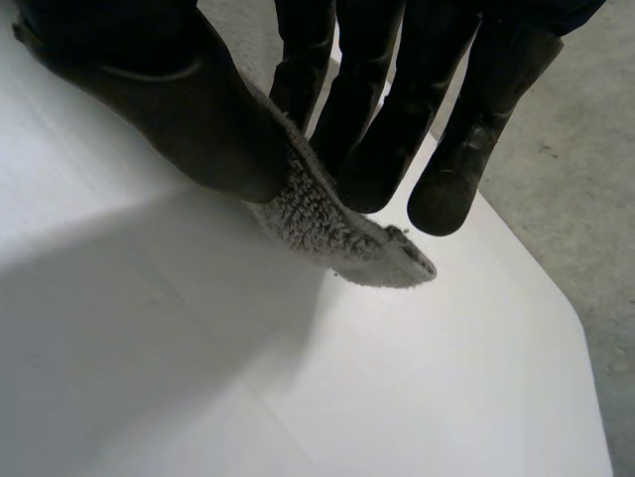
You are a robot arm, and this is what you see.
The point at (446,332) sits 284 millimetres from the camera.
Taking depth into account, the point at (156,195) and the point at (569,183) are 573 millimetres apart.
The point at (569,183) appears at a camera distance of 552 millimetres.
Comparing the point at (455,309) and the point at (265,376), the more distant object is the point at (455,309).
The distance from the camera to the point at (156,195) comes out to 188 millimetres.
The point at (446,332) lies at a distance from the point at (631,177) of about 428 millimetres.
